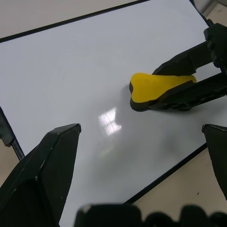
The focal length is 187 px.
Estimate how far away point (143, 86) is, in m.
0.17
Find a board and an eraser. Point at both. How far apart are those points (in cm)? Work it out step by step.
Board: at (70, 71), depth ≈ 17.6 cm
Eraser: at (160, 87), depth ≈ 17.2 cm
Gap in the image plane ≈ 8.7 cm
Depth gap = 17.6 - 17.2 = 0.4 cm
Straight-line distance = √(gap in the image plane² + depth gap²) = √(8.7² + 0.4²) = 8.7 cm
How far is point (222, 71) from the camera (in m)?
0.14
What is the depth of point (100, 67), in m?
0.19
